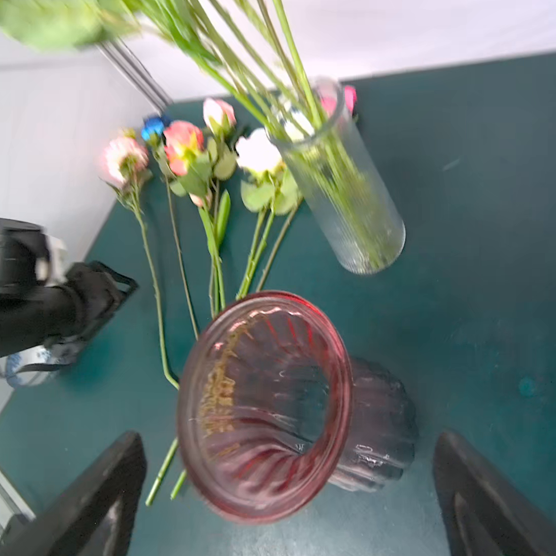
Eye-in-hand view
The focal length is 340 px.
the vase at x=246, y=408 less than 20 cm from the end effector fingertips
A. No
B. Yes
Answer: B
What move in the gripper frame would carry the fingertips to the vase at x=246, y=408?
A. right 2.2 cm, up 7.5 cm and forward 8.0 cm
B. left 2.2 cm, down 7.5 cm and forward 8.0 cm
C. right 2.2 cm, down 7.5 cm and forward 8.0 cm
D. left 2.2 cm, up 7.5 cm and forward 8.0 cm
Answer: B
